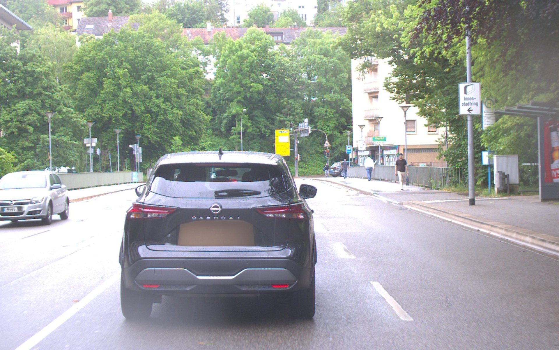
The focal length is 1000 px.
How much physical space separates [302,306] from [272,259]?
1.70 feet

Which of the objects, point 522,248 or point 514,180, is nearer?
point 522,248

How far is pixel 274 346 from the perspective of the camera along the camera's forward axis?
8.32m

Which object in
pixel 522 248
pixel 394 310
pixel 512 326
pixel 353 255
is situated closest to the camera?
pixel 512 326

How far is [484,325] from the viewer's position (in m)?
9.18

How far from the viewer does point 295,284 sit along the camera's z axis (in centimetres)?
853

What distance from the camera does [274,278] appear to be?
845 centimetres

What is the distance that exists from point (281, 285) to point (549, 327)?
2.60 metres

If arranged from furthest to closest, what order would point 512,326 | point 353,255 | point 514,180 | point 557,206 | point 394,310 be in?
point 514,180 > point 557,206 > point 353,255 > point 394,310 > point 512,326

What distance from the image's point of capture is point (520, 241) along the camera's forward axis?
18.4m

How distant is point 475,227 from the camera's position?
22100 millimetres

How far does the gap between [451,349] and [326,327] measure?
55.1 inches

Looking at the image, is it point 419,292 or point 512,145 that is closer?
point 419,292

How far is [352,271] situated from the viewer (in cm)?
1359

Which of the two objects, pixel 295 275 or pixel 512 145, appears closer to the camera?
pixel 295 275

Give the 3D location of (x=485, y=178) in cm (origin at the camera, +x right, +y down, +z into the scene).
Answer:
(880, 28, 4215)

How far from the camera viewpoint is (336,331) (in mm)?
8957

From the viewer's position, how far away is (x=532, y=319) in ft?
31.7

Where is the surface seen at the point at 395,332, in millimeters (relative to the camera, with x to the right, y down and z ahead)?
(1061, 1436, 8946)

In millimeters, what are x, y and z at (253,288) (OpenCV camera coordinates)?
(-207, 984, 8421)

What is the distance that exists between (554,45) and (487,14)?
8.49ft

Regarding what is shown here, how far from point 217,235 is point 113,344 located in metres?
1.24

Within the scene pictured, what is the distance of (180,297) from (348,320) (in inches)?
74.4
